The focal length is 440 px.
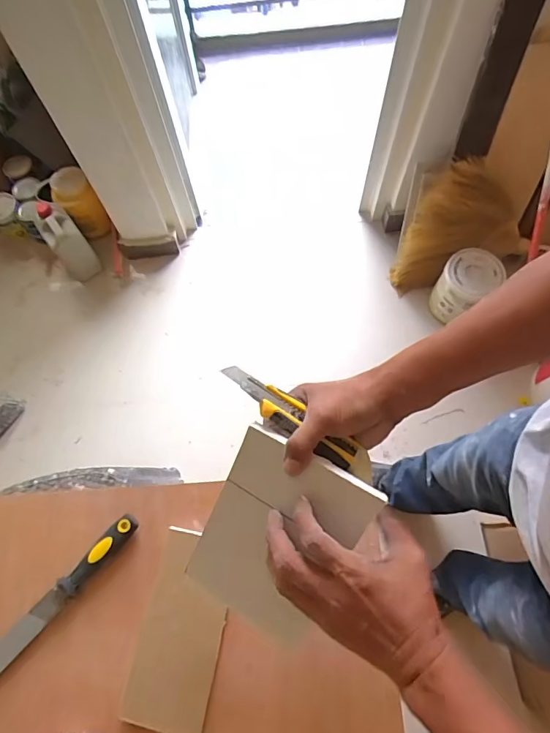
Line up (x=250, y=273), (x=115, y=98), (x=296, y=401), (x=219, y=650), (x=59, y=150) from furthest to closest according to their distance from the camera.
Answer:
1. (x=250, y=273)
2. (x=59, y=150)
3. (x=115, y=98)
4. (x=219, y=650)
5. (x=296, y=401)

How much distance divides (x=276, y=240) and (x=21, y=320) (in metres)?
0.993

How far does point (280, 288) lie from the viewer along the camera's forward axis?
180.6cm

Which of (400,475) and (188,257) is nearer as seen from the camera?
(400,475)

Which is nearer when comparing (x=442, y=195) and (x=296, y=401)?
(x=296, y=401)

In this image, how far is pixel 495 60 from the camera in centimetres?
97.9

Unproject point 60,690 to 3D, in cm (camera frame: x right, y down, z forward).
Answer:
(-25.1, 37.9, 51.4)

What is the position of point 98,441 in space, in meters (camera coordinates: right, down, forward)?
(-0.588, 0.250, 1.465)

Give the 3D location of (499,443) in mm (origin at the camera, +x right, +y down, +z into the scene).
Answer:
(316, 108, 618)

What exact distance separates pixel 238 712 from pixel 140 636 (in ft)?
0.468

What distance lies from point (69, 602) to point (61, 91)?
112.9 cm

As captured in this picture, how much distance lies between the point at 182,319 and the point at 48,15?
939 millimetres

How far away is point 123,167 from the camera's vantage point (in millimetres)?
1334

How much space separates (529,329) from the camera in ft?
1.276

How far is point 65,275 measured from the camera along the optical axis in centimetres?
167.8

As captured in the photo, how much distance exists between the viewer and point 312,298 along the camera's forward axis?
1797 millimetres

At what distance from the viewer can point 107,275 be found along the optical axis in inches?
65.61

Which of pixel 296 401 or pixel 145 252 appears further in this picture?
pixel 145 252

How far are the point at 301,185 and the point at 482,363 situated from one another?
149.9 cm

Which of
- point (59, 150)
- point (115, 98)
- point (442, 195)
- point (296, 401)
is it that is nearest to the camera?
point (296, 401)

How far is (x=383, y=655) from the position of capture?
0.351 m

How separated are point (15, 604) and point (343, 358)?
4.751 ft

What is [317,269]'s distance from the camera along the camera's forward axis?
178.0cm
